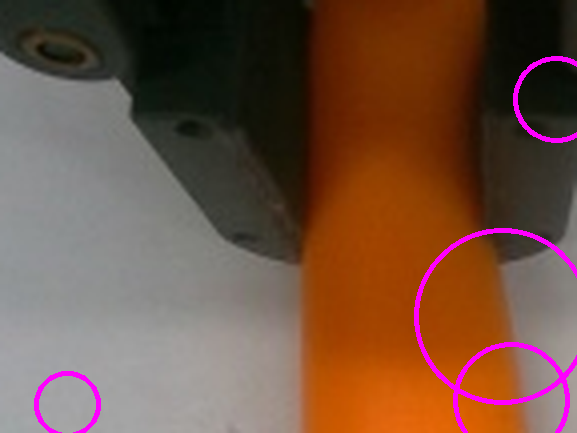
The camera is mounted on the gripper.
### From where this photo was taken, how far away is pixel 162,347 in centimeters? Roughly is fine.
11 cm.

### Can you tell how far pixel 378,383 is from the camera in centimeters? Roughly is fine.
8 cm.

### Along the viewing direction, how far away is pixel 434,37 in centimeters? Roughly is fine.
9 cm.

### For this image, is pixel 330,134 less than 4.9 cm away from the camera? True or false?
False.

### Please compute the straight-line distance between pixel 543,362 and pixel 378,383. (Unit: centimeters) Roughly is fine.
3 cm.

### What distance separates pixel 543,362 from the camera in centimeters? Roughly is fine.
10 cm.

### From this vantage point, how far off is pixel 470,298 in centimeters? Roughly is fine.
8 cm.

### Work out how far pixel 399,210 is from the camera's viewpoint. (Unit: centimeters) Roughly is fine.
8 cm.

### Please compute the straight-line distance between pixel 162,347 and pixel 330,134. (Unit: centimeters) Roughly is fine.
4 cm.

